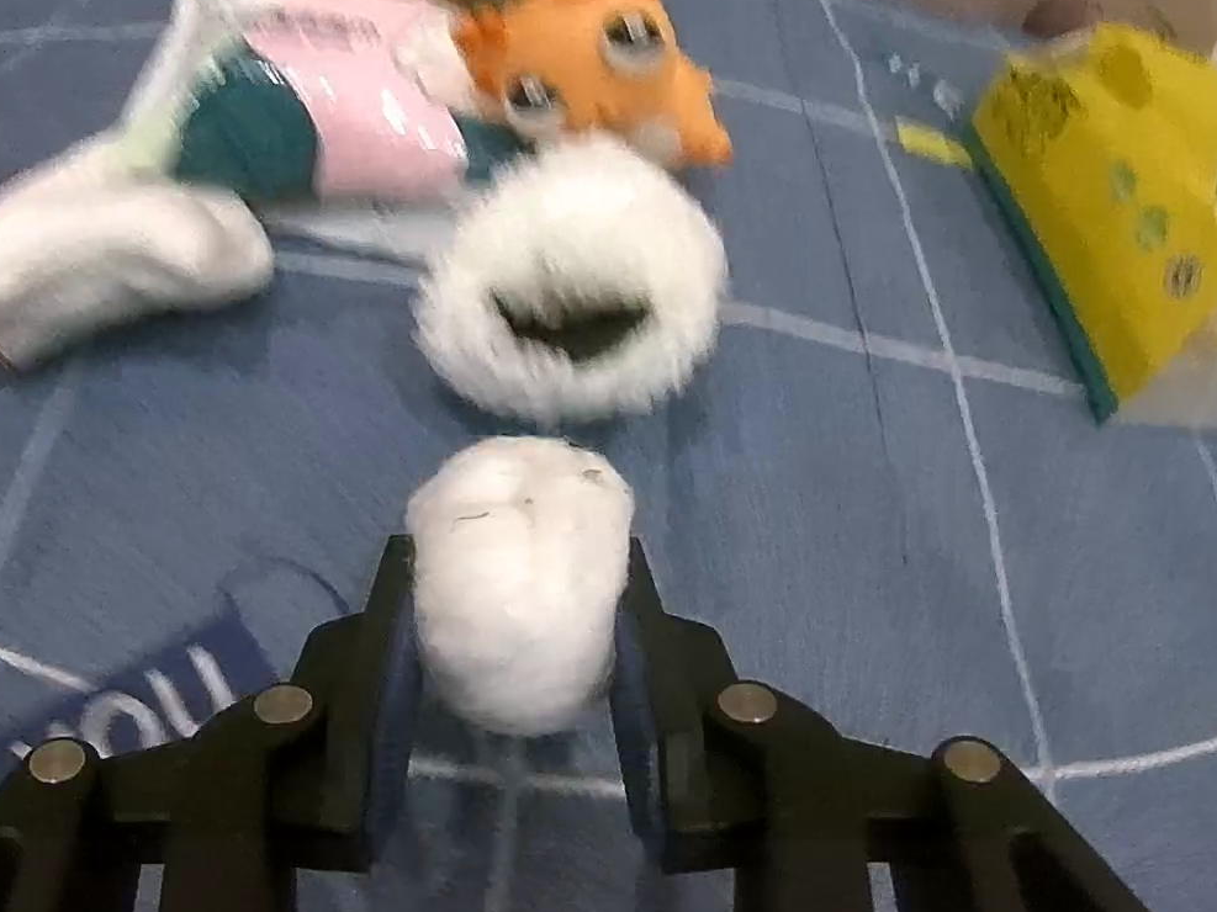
which of the yellow tissue pack seen at (1130, 226) and the white fluffy ball seen at (519, 526) does the camera see from farther away the yellow tissue pack
Verify: width of the white fluffy ball seen at (519, 526) > 13 mm? (yes/no) yes
